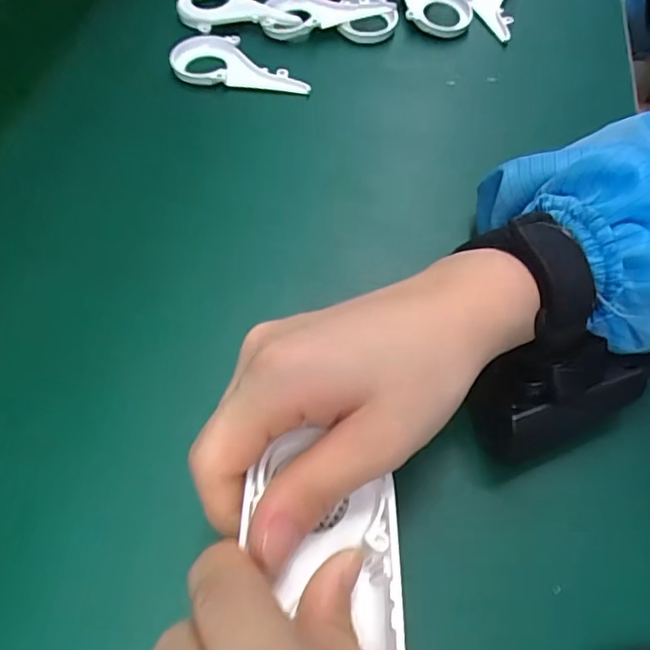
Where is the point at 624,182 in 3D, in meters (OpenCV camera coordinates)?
(0.119, -0.056, 0.206)

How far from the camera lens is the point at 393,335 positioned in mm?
175

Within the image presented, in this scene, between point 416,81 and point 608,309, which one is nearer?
point 608,309

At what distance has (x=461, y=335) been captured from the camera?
18.5cm

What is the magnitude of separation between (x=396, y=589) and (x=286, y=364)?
8.0cm

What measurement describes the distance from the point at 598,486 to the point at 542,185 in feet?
0.437

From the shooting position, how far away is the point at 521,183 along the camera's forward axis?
9.44 inches

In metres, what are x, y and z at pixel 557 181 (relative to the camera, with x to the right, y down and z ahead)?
(0.099, -0.061, 0.222)

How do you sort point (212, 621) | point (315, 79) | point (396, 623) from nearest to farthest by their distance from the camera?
1. point (212, 621)
2. point (396, 623)
3. point (315, 79)

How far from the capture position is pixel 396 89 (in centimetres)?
36.9

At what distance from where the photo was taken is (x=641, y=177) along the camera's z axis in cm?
20.2

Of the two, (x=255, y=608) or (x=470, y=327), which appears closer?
(x=255, y=608)

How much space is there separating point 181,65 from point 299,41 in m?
0.082

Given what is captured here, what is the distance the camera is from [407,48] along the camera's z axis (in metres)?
0.379

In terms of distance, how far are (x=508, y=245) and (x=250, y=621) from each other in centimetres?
15.6

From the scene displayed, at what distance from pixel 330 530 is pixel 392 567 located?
24 millimetres

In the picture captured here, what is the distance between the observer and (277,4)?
0.374m

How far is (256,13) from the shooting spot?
37.0cm

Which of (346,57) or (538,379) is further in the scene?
(346,57)

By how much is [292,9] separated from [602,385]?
324 mm

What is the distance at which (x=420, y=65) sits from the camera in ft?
1.225

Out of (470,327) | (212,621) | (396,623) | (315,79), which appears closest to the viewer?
(212,621)

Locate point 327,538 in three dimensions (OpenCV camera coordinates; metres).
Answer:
(0.001, 0.071, 0.175)
